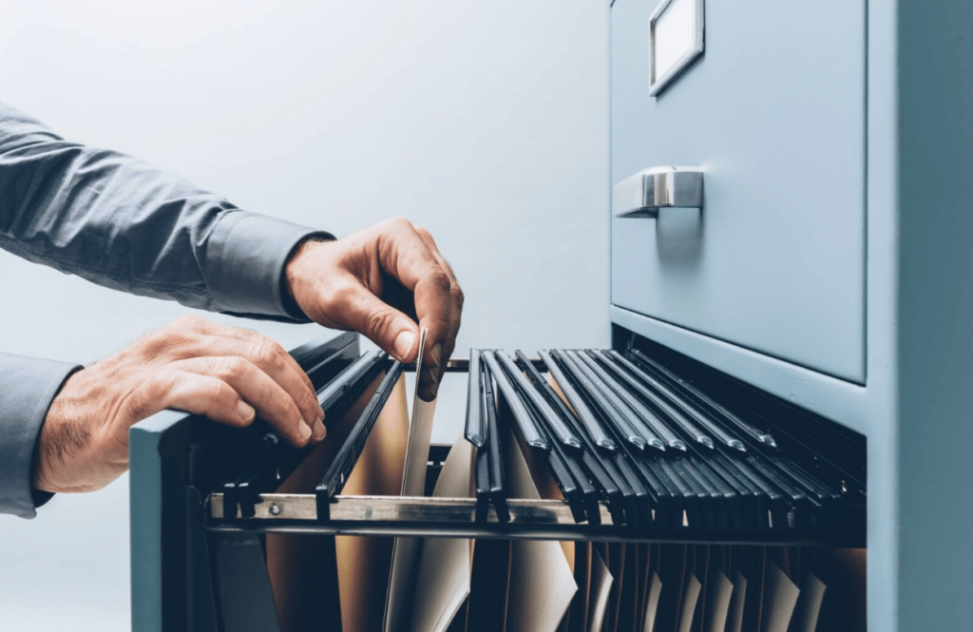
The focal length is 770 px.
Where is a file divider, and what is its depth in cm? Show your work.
Pixel: (354, 444)
Edge pixels: (317, 512), (399, 362)
Span in the image = sqrt((399 - 317)^2 + (512 - 362)^2) = 171 px
True span: about 13.0 cm
Distance from the camera = focal length * true span / span in the image = 770 * 13.0 / 171 = 58.5 cm
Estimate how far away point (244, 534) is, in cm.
51.1
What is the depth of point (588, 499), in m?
0.487
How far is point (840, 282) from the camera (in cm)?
49.4
